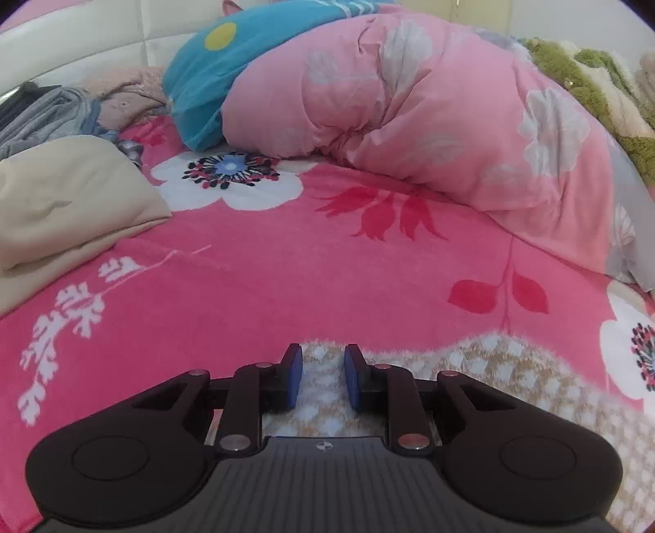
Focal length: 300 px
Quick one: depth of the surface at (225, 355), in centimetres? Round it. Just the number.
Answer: 19
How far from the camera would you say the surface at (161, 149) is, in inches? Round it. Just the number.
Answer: 17
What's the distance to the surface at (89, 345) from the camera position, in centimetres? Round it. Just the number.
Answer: 17
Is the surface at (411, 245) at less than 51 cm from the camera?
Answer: yep
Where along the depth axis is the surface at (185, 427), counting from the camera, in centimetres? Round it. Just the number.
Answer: 6
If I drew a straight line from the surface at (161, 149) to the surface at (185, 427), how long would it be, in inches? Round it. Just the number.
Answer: 20
